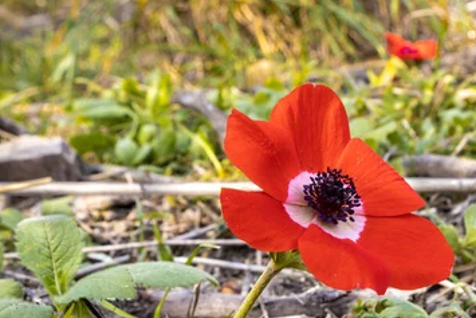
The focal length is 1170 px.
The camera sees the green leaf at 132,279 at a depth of 278 millimeters.
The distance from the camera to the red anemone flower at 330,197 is 275 millimeters.
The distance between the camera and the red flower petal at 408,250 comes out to 272 millimeters.
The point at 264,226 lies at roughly 253 millimeters from the camera.
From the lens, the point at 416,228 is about 277 millimeters away.
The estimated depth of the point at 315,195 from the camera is 276 millimeters.
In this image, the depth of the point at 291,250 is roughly 255 millimeters.
